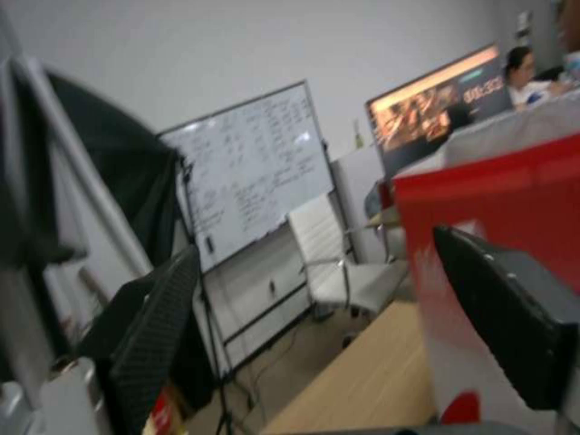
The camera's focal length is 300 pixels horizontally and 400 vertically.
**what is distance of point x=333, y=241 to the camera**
Its depth is about 210 centimetres.

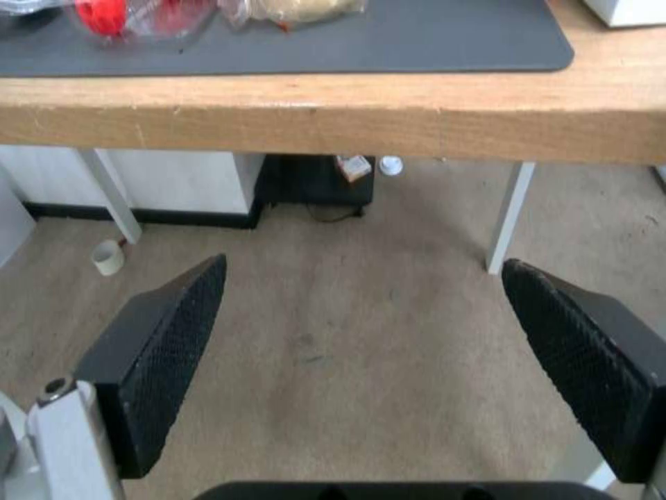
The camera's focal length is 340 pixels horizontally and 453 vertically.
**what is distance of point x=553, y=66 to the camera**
Its depth is about 16 centimetres.

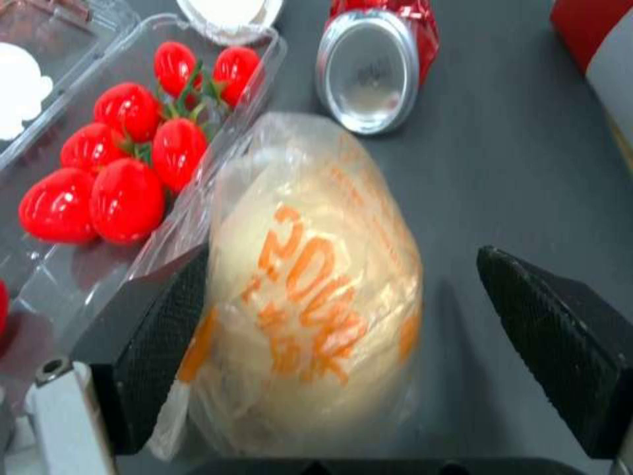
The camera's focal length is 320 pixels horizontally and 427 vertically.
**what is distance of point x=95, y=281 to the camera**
Its depth is about 15 centimetres.

